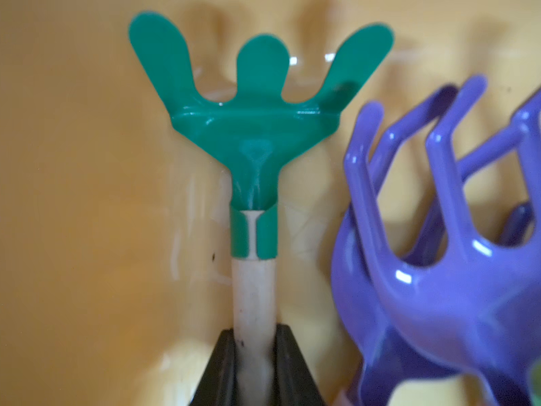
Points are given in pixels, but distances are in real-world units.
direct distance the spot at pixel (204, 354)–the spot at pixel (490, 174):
136 millimetres.
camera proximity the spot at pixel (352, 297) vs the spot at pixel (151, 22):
The spot at pixel (151, 22).
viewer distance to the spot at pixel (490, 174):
94 millimetres.
